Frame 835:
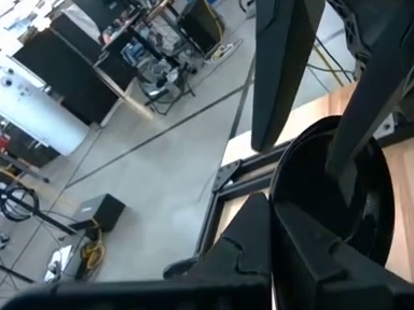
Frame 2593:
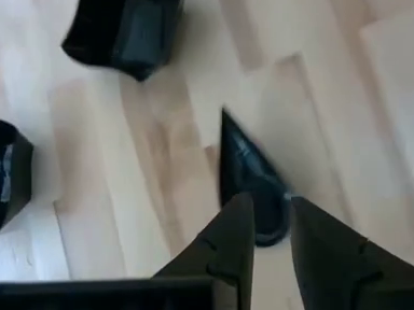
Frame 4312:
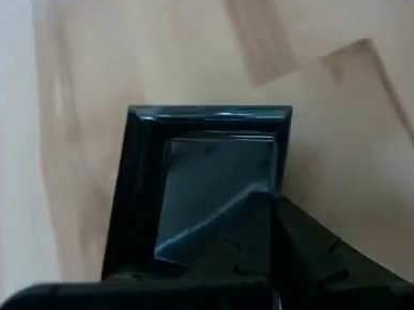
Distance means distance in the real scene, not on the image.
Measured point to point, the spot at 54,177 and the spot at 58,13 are 0.1 metres apart.
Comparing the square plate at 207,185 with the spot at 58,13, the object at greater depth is the spot at 58,13.
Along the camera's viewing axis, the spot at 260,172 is 0.1 metres out.
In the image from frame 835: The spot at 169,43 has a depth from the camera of 4.8 metres.
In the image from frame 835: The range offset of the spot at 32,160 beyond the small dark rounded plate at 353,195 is 5.2 metres.
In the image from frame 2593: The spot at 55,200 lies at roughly 0.3 metres from the camera.
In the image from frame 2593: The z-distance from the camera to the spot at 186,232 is 0.3 metres.
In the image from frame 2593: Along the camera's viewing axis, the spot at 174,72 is 0.3 metres out.
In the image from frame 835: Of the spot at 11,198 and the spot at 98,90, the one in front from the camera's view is the spot at 11,198.
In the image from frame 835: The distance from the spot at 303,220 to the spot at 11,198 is 3.4 metres.
